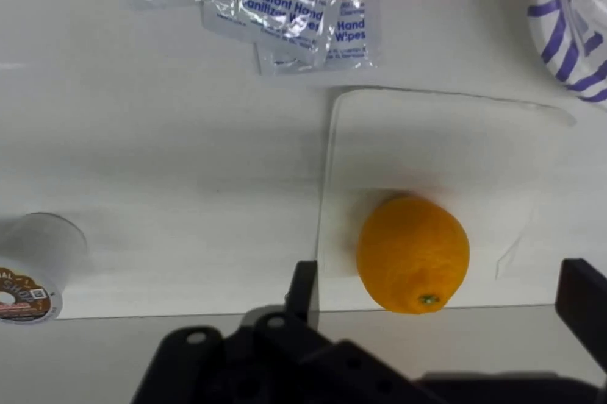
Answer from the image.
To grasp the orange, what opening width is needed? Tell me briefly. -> About 2.4 in across.
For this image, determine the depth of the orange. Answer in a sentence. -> The camera is 8.8 in from the orange.
